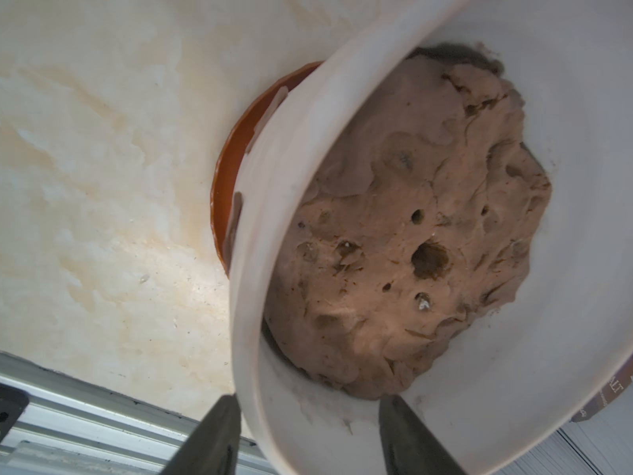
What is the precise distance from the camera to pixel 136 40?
6.67 inches

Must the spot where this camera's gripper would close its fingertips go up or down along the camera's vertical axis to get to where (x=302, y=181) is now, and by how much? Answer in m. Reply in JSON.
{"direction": "up", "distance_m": 0.065}

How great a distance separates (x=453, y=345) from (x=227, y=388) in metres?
0.232

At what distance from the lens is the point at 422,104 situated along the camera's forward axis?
0.356 feet

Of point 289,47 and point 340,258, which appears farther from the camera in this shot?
point 289,47

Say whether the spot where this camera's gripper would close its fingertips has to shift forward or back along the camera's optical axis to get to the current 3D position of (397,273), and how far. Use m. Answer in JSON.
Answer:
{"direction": "forward", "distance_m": 0.046}

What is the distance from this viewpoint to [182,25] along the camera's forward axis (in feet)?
0.575

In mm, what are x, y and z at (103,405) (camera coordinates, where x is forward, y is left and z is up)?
(243, 211, -155)

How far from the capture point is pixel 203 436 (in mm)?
67

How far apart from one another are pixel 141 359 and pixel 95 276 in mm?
88

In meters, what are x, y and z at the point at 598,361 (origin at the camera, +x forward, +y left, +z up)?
(0.146, -0.147, -0.061)

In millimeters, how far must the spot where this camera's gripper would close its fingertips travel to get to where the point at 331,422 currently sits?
65

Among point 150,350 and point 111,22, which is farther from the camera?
point 150,350

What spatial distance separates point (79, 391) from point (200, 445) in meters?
0.272

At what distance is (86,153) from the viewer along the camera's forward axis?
0.585 ft

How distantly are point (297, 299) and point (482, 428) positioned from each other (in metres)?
0.140

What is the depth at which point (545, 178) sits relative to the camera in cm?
14.6

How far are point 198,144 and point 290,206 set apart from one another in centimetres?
17.3

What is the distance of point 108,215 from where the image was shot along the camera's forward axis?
0.638 ft

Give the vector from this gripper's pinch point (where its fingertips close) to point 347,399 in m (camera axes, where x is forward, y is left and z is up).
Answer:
(0.067, -0.025, -0.039)

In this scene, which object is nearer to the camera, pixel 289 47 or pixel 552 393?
pixel 552 393

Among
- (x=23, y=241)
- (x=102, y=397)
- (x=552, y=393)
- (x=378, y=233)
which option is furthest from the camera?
(x=102, y=397)

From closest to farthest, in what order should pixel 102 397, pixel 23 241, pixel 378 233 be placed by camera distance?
pixel 378 233 < pixel 23 241 < pixel 102 397

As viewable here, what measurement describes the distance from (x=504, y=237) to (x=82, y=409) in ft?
1.226

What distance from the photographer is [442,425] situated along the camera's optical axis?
17.0cm

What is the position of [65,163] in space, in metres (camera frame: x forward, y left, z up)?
(0.176, 0.176, 0.048)

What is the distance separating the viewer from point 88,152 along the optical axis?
179mm
